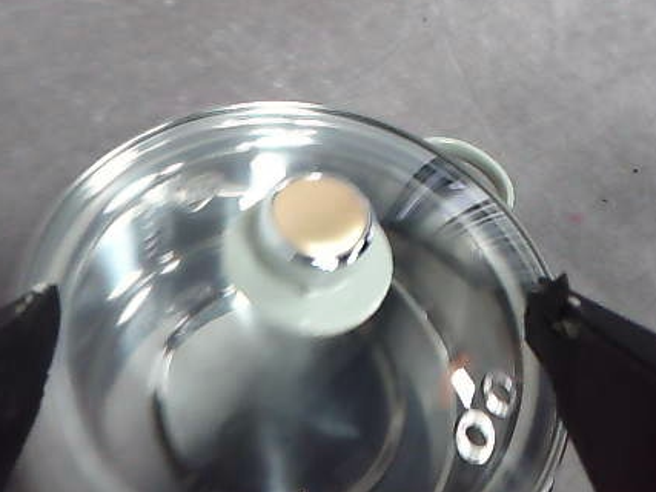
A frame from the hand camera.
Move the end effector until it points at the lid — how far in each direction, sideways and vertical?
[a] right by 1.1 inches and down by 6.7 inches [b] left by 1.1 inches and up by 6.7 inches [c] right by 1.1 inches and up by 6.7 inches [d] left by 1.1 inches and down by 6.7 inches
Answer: d
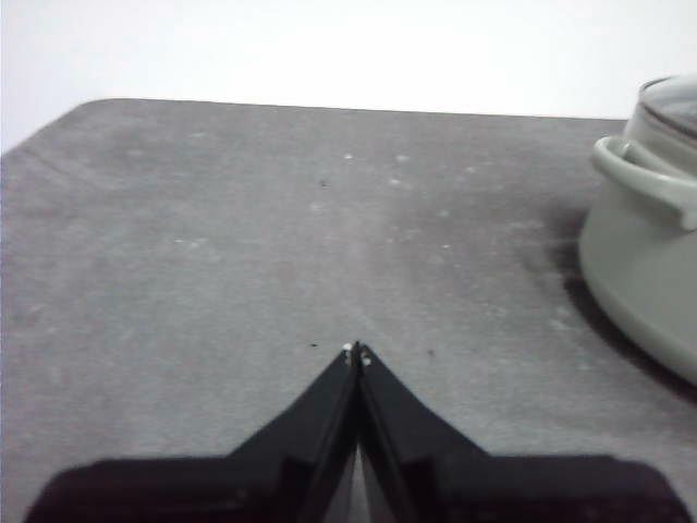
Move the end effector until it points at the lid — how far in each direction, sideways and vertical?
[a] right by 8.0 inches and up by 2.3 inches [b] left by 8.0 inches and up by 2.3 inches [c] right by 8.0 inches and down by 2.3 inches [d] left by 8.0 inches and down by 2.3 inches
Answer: a
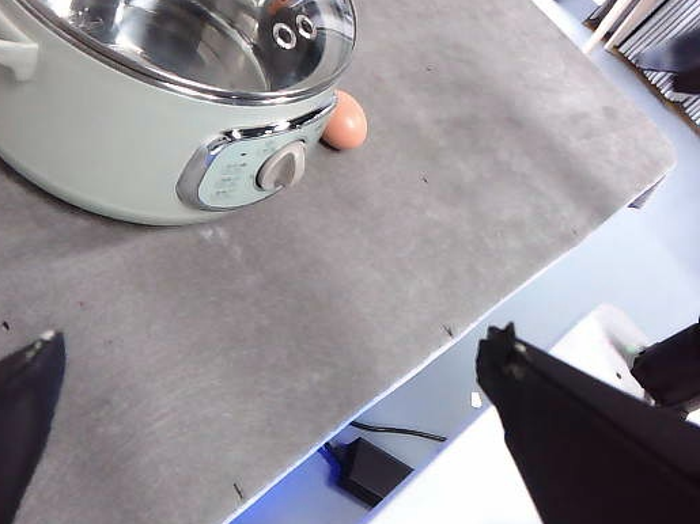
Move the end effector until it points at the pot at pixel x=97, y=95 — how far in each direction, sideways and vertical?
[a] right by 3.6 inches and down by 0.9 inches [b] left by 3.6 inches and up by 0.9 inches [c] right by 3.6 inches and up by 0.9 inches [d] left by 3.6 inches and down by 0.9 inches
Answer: b
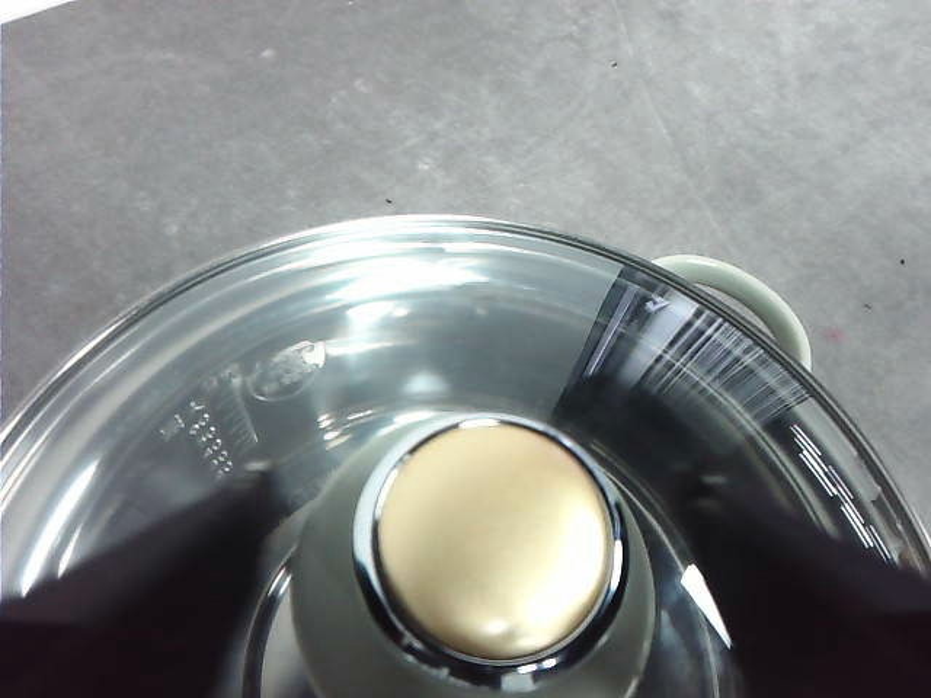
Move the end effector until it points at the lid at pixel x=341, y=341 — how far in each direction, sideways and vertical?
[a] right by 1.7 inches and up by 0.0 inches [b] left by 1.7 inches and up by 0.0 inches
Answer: b
